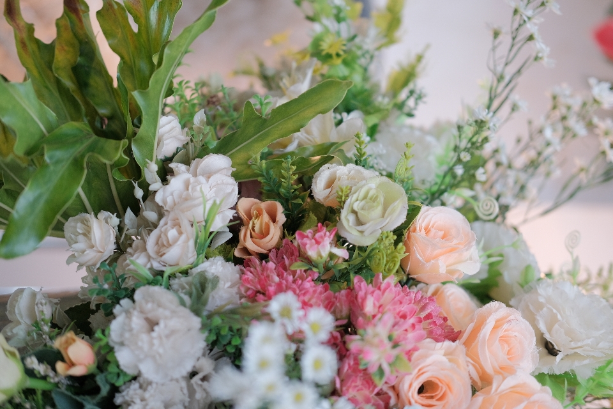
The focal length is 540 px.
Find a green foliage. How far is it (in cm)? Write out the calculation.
Pixel: (277, 124)
Edge pixels: (213, 152), (347, 82)
Size in pixels = √((347 - 213)² + (152 - 82)²) = 151 px
Physical size ≈ 11.6 cm
Distance from the camera = focal length × physical size / size in pixels = 540 × 11.6 / 151 = 41.5 cm
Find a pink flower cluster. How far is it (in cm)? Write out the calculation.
Pixel: (289, 281)
Edge pixels: (244, 266), (348, 304)
Size in pixels = √((348 - 244)² + (304 - 266)²) = 111 px
Physical size ≈ 7.2 cm
Distance from the camera = focal length × physical size / size in pixels = 540 × 7.2 / 111 = 35.0 cm
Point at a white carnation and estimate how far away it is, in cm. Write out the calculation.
Pixel: (156, 335)
Edge pixels: (122, 300), (189, 370)
Size in pixels = √((189 - 122)² + (370 - 300)²) = 97 px
Physical size ≈ 5.7 cm
Distance from the camera = focal length × physical size / size in pixels = 540 × 5.7 / 97 = 31.7 cm
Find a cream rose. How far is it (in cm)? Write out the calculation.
Pixel: (498, 344)
Edge pixels: (484, 386), (507, 307)
Size in pixels = √((507 - 484)² + (386 - 307)²) = 82 px
Physical size ≈ 6.1 cm
Distance from the camera = focal length × physical size / size in pixels = 540 × 6.1 / 82 = 40.2 cm
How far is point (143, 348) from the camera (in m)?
0.312
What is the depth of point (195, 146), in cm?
41.4
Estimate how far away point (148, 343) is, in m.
0.313
